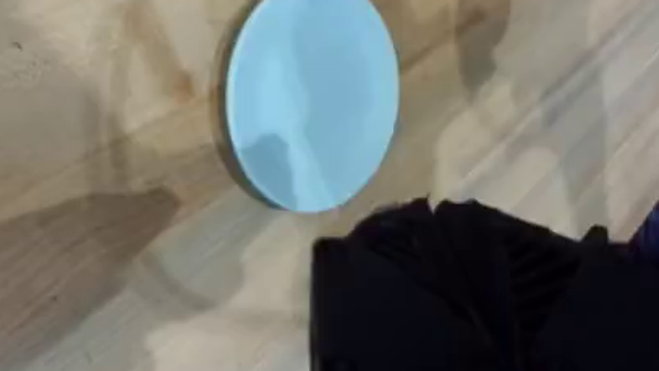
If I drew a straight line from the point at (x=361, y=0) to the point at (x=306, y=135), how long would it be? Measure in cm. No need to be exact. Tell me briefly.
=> Best guess: 8 cm.
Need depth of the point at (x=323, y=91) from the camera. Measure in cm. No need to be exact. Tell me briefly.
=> 30 cm, roughly.
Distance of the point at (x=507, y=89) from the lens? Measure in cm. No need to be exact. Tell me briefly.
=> 43 cm from the camera.
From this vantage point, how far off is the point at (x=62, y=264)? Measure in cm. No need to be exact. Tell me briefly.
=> Looks like 22 cm.
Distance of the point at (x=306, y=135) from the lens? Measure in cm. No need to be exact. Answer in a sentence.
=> It's roughly 29 cm from the lens.
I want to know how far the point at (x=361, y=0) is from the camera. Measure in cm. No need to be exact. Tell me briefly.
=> About 30 cm.
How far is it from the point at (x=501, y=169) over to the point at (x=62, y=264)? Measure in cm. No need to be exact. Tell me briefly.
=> Looks like 32 cm.
